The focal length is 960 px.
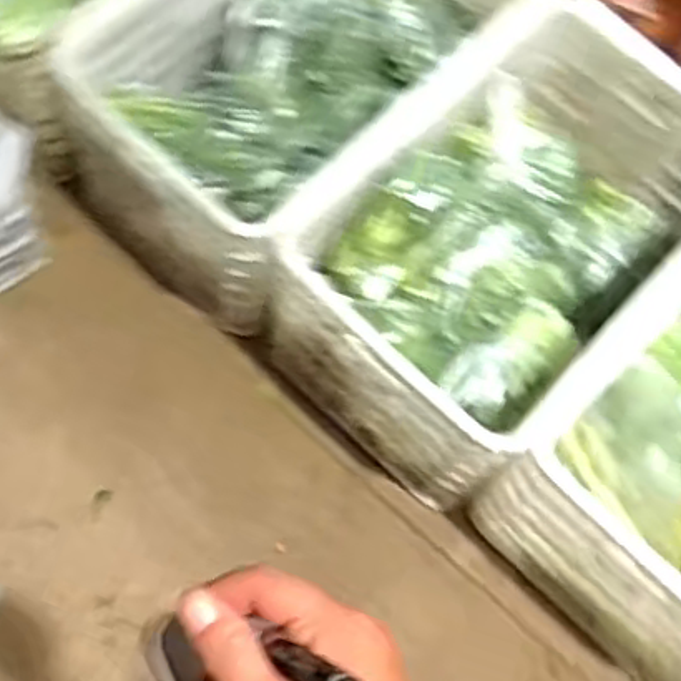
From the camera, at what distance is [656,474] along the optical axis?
128.3 cm

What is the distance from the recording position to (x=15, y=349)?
4.671ft

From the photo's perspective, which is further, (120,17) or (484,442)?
(120,17)

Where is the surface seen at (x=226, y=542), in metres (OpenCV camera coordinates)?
(-0.164, 0.292, 1.359)

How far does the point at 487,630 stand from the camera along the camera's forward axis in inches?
51.49

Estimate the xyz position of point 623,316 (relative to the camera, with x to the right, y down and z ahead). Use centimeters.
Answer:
(34.5, -2.8, 121.7)

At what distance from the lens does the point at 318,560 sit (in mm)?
1352

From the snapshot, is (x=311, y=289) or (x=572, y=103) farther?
(x=572, y=103)

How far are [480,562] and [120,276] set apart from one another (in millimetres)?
689

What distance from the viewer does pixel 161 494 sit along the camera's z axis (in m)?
1.390

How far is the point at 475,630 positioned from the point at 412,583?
104mm

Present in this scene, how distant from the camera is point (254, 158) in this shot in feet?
4.361

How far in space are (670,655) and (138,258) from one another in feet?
3.049

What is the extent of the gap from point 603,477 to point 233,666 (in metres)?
1.034

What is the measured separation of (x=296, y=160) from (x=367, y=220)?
14.3 centimetres

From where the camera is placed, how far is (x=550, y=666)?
1.325 meters

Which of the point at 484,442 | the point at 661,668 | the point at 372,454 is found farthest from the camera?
the point at 372,454

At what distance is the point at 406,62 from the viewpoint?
57.10 inches

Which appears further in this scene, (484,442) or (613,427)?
(613,427)

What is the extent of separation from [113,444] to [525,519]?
23.86 inches

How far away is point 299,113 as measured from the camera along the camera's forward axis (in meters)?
1.397

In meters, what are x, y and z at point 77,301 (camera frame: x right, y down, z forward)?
(-0.404, -0.060, 1.445)

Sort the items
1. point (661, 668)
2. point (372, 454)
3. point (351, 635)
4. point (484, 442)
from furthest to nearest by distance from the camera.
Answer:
point (372, 454), point (661, 668), point (484, 442), point (351, 635)
